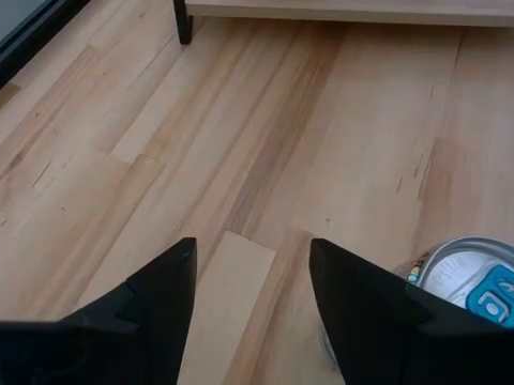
I want to know the distance between the gripper fingertips and the blue-topped can at (485, 289). (Unit: centimeters) Leave out the unit.
7.8
